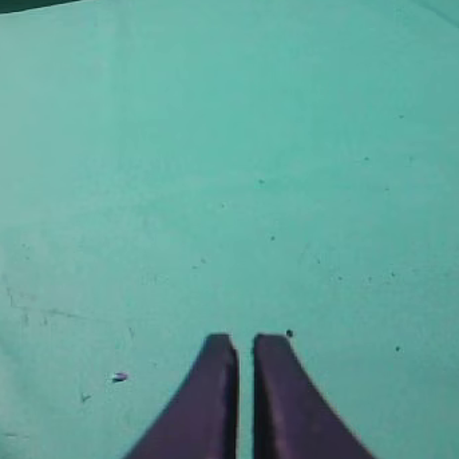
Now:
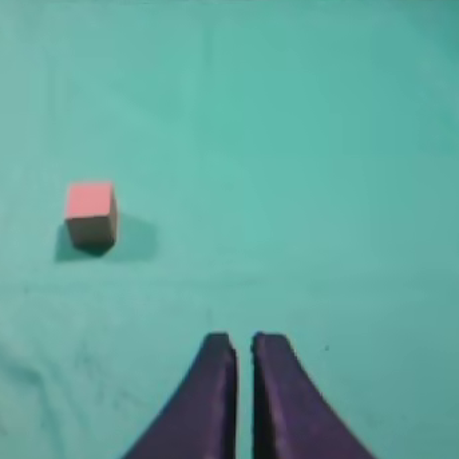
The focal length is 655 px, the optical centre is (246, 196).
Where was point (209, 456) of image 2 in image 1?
on the gripper
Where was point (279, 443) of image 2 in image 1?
on the gripper
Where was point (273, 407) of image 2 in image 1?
on the gripper
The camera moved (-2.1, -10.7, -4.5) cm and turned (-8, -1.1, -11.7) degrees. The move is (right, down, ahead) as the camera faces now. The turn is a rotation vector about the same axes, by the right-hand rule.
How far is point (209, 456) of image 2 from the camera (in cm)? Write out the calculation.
Match in image 1: it moves with the camera, so can't triangulate
Depth ≈ 7.7 cm
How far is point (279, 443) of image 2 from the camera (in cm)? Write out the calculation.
Match in image 1: it moves with the camera, so can't triangulate
Depth ≈ 8.1 cm
